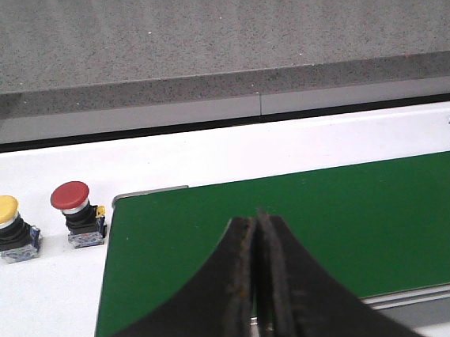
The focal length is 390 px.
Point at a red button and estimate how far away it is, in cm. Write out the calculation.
Location: (73, 202)
Endpoints: (51, 195), (88, 195)
Apparent span = 88 - 51 = 37 px
True span ~ 3.7 cm
Distance from the camera = focal length * true span / apparent span = 390 * 3.7 / 37 = 39.0 cm
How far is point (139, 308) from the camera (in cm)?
31.7
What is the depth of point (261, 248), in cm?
11.0
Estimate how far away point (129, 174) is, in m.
0.530
